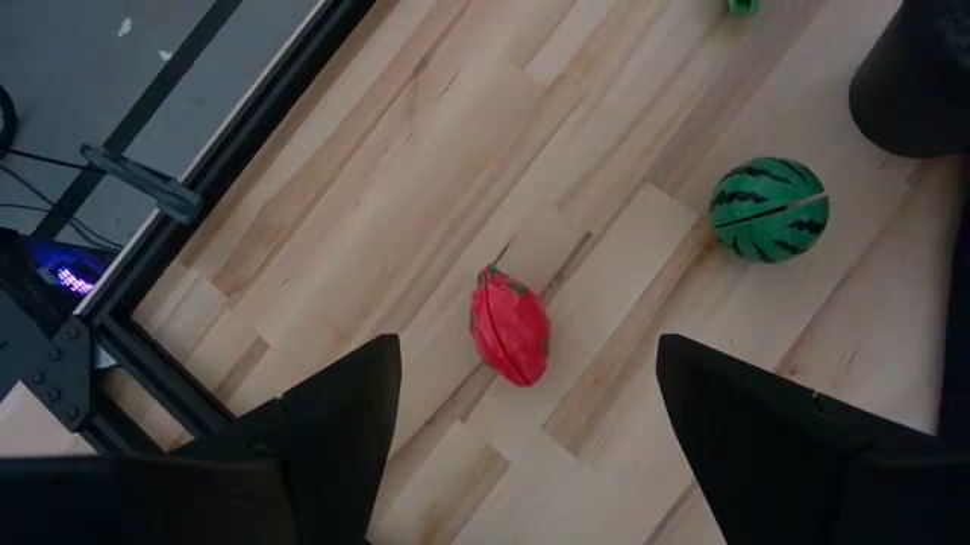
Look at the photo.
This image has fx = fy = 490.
In a horizontally flipped, selfie-style version of this photo, is the striped green ball on the right or left? Return JSON.
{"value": "left"}
Is the striped green ball inside a full-height crop that spans from the image's left edge to the gripper? Return JSON.
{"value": "no"}
Which of the striped green ball or the glossy red fruit seen at (510, 320) would a wiper moving downward from the image's top border reach sooner? Return JSON.
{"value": "the striped green ball"}
Ranking the objects by how close they appear to the image's bottom edge, closest first, does the striped green ball rank above the glossy red fruit seen at (510, 320)? Return JSON.
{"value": "no"}
